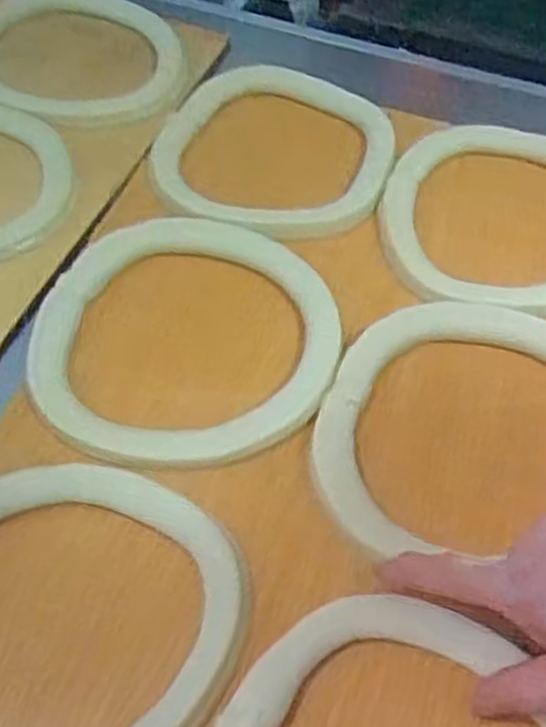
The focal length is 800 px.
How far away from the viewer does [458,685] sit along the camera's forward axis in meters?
0.360

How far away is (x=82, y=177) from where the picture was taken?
22.98 inches

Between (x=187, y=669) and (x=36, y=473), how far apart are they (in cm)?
13.1

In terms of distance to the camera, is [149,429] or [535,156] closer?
[149,429]

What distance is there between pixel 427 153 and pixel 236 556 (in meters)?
0.325

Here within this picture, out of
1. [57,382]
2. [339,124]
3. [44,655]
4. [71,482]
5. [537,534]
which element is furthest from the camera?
[339,124]

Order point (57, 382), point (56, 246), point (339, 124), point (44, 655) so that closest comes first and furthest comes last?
point (44, 655) < point (57, 382) < point (56, 246) < point (339, 124)

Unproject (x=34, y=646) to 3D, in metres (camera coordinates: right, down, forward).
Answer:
(-0.114, 0.137, 0.389)

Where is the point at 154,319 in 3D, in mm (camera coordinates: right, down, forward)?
(-72, -27, 505)

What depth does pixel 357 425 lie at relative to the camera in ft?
1.464

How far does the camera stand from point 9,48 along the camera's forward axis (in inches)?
27.09

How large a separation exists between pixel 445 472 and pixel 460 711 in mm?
126

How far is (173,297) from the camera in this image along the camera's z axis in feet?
1.690

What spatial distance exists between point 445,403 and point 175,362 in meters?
0.163

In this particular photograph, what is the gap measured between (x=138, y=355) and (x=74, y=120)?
0.226m

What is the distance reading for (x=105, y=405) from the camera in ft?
1.530

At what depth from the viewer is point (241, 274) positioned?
20.78 inches

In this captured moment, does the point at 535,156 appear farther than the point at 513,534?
Yes

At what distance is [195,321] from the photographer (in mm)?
505

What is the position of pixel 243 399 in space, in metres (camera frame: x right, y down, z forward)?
(-0.017, 0.022, 0.472)

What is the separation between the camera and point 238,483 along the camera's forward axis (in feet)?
1.429

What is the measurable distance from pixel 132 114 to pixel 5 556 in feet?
1.157

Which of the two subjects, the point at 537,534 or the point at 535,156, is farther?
the point at 535,156
